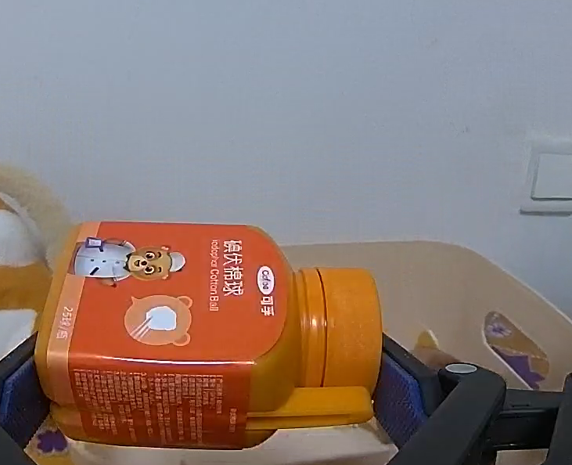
quick q: the surface at (200, 36) farther from cam than the surface at (431, 463)? Return a boolean.

true

From where the camera sits, does the surface at (392, 190) lie nearer than the surface at (8, 5)? Return a boolean.

false

How much farther into the scene does the surface at (528, 293) lie than the surface at (264, 383)?

25.8 centimetres

dist the surface at (158, 47) to the surface at (392, 190)?

26.3 centimetres

How far is the surface at (158, 47) from where the picture was taken?

46.3 centimetres

